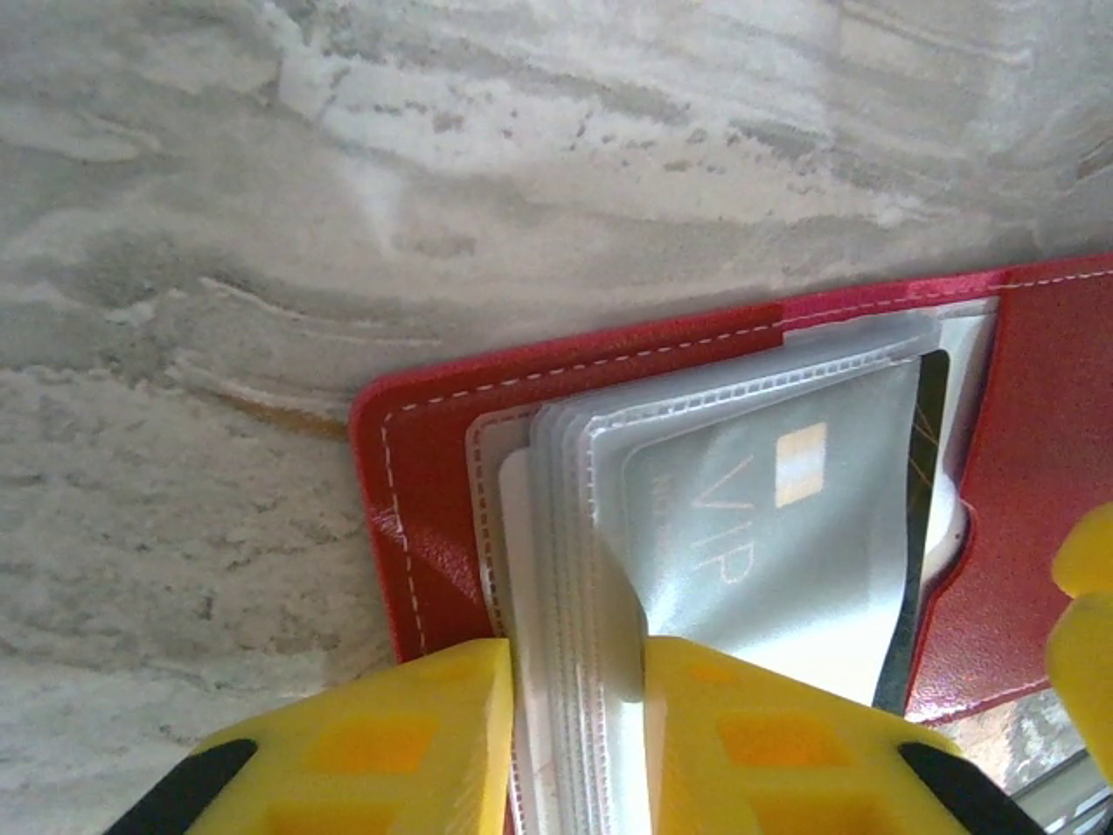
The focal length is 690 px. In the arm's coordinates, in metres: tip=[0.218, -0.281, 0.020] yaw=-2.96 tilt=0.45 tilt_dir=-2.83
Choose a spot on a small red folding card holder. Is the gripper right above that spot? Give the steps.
Small red folding card holder: pixel (1040, 444)
Where the gripper would land: (574, 675)
Offset right in the image ≈ 0.099 m
Offset up in the image ≈ 0.013 m
Image right, in the arm's axes = (cos(yaw), sin(yaw)) = (cos(-2.96), sin(-2.96)) = (-0.984, -0.181)
Image up, in the arm's axes = (-sin(yaw), cos(yaw)) = (0.181, -0.984)
Move = offset right × image right + offset up × image up = 0.099 × (-0.984, -0.181) + 0.013 × (0.181, -0.984) = (-0.095, -0.031) m
Goal = tip + move = (0.218, -0.281) + (-0.095, -0.031) = (0.123, -0.312) m
Distance to move = √((-0.095)² + (-0.031)²) = 0.100 m
Lined up (within 0.02 m)? 0.100 ≥ 0.02, so no
